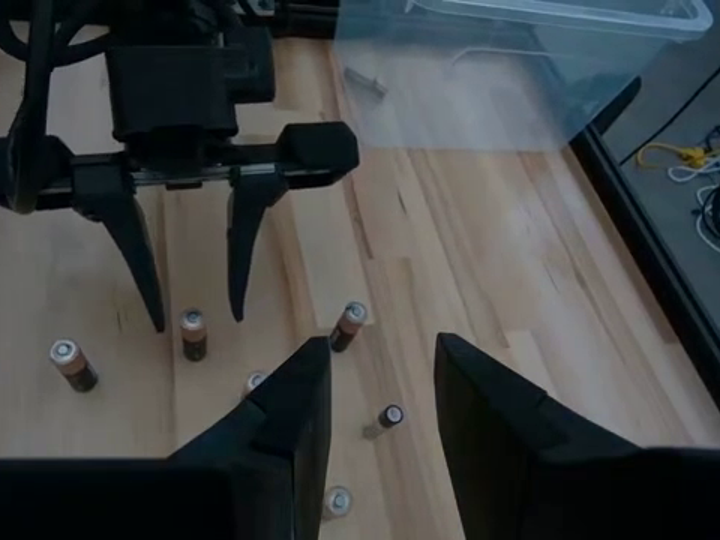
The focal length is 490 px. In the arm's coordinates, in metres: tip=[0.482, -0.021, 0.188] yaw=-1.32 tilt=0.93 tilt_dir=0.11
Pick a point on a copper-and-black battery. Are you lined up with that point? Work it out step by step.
Copper-and-black battery: pixel (350, 321)
Spot straight below the gripper: (283, 487)
Error right in the picture ≈ 0.030 m
Error up in the picture ≈ 0.083 m
Picture right, in the arm's axes = (cos(yaw), sin(yaw)) = (cos(-1.32), sin(-1.32)) = (0.248, -0.969)
Picture up, in the arm's axes = (-sin(yaw), cos(yaw)) = (0.969, 0.248)
Move = error right × picture right + error up × picture up = 0.030 × (0.248, -0.969) + 0.083 × (0.969, 0.248) = (0.088, -0.008) m
New position = tip + move = (0.482, -0.021) + (0.088, -0.008) = (0.570, -0.029) m
Length of the move = √(0.088² + (-0.008)²) = 0.088 m
Lined up (within 0.02 m)? 0.088 ≥ 0.02, so no
